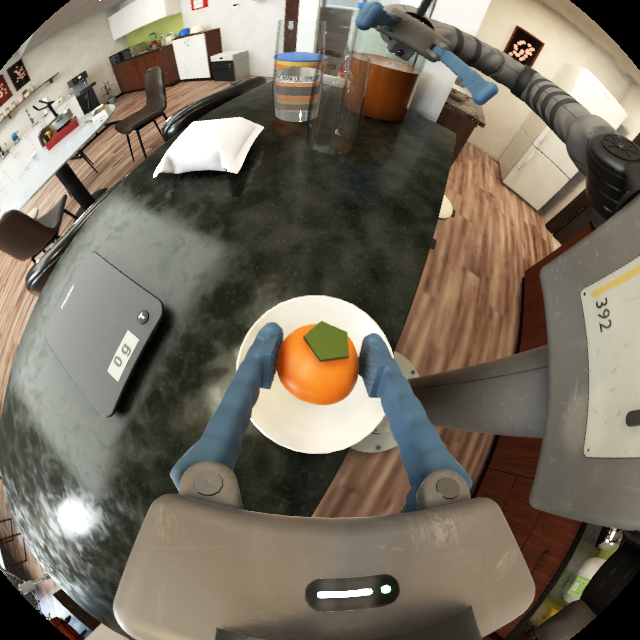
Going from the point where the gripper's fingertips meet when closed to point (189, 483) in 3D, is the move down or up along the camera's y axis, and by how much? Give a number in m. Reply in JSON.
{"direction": "down", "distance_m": 0.027}

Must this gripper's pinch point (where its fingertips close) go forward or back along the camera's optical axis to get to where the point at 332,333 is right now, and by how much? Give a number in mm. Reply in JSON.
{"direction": "back", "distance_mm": 19}

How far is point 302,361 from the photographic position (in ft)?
0.473

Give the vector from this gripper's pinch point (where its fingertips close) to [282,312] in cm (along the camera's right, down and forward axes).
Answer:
(-3.6, -2.8, 4.8)

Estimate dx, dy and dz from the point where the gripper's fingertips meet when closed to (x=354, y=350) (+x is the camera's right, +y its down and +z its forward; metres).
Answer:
(0.022, -0.001, -0.014)

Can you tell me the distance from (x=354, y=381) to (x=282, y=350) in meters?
0.050

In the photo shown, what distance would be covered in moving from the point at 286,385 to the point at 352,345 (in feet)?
0.168

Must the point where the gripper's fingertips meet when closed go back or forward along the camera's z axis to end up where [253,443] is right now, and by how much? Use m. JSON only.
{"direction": "forward", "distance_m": 0.056}

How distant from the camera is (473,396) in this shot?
0.368 meters

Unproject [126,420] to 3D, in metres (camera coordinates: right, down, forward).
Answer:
(-0.239, 0.124, 0.218)

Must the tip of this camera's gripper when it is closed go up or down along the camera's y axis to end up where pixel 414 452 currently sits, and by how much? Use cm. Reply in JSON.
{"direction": "down", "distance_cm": 3.5}

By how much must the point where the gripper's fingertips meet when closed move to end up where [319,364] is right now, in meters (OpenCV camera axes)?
(-0.001, 0.005, -0.032)

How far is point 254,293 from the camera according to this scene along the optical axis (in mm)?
283

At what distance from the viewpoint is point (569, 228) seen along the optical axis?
1614 millimetres

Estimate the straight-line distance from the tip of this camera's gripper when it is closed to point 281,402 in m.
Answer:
0.092

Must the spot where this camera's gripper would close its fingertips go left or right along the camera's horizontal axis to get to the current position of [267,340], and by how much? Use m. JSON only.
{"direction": "left", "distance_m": 0.034}

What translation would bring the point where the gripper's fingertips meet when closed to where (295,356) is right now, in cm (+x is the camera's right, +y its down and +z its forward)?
(-1.6, 0.1, -2.9)

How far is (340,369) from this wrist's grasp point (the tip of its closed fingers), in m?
0.033

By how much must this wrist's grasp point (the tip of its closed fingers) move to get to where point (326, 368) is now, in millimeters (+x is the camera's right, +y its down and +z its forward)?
(3, 8, -32)

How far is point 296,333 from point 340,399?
5.2cm
